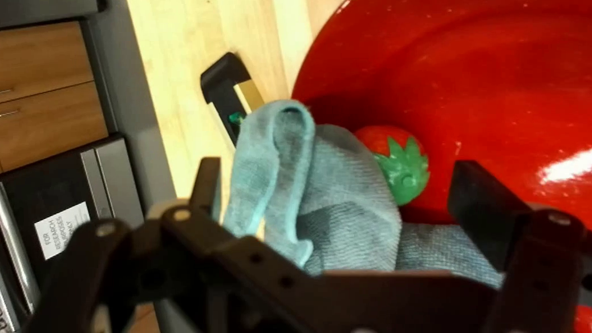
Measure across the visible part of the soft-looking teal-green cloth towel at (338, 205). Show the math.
Physical size ≈ 14.4 cm
Opposite edges: (236, 152), (487, 283)
Size in pixels = sqrt((487 - 236)^2 + (283 - 152)^2) = 283 px
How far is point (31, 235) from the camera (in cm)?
213.1
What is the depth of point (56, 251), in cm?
223.7
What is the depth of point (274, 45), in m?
0.288
